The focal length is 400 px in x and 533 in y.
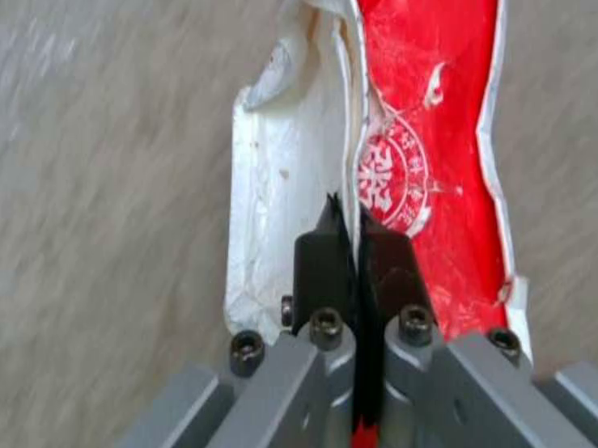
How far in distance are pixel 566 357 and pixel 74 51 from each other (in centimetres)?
24.4

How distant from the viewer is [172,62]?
19.4 cm

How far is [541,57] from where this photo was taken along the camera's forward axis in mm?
203

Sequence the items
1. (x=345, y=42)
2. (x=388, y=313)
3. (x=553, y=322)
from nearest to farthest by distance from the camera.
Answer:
(x=388, y=313) → (x=345, y=42) → (x=553, y=322)

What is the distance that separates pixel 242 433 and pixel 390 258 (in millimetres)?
60

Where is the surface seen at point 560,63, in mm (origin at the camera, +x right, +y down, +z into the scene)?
(136, -63, 202)

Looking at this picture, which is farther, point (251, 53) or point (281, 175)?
point (251, 53)

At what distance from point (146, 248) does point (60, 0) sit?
0.380 feet

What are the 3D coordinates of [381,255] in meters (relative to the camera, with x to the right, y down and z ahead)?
(0.023, 0.007, 0.112)

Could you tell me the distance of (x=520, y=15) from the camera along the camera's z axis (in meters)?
0.211

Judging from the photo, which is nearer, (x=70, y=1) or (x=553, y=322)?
(x=553, y=322)

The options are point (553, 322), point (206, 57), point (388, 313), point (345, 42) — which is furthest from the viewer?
point (206, 57)

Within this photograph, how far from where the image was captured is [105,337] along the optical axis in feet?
0.507

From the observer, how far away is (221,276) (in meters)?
0.163

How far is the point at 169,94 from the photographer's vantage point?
188 mm

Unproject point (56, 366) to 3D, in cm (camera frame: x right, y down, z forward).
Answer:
(-9.2, 4.1, 15.1)

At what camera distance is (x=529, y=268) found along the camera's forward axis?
168mm

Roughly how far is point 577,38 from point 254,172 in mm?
182

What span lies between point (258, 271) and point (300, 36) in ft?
0.233

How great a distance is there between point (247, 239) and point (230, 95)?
58mm

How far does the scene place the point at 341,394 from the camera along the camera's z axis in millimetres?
89

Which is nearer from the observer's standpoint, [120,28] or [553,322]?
[553,322]

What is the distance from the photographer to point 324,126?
15.0cm
